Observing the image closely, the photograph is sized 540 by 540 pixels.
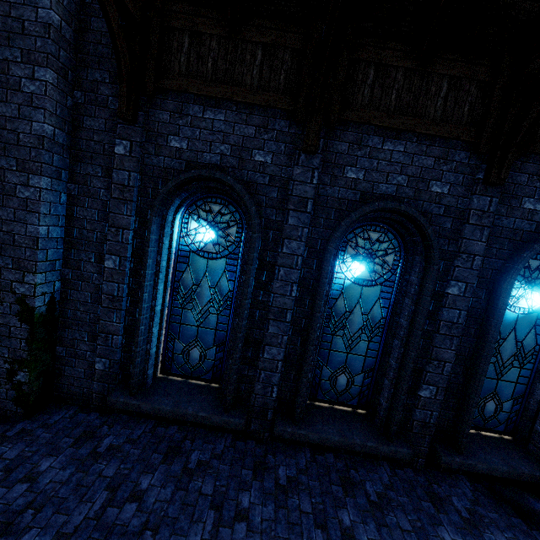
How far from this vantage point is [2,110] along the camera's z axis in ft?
13.3

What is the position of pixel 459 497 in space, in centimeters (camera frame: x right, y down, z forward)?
(329, 394, 468)

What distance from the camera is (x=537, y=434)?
16.7 ft

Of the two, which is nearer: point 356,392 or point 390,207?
point 390,207

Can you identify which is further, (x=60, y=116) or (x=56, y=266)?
(x=56, y=266)

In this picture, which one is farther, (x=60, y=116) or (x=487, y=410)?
(x=487, y=410)

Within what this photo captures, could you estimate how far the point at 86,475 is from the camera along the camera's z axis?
3.94 m

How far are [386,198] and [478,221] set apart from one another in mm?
1561

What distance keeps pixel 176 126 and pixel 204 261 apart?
91.9 inches

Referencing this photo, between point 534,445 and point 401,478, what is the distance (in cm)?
269

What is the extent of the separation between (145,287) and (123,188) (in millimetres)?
1717

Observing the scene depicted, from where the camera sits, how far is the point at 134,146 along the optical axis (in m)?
4.49

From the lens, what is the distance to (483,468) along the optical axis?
4.74m

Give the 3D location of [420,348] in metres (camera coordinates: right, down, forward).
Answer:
(2.72, 1.41, 4.88)

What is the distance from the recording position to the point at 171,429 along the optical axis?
16.6ft

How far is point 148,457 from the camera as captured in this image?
440cm

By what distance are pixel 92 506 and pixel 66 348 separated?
269 centimetres

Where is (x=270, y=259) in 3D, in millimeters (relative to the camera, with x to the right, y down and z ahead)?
(7, -185, 4742)

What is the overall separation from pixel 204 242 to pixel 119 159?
1.95m

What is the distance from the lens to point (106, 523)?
11.1ft

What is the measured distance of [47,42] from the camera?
391cm
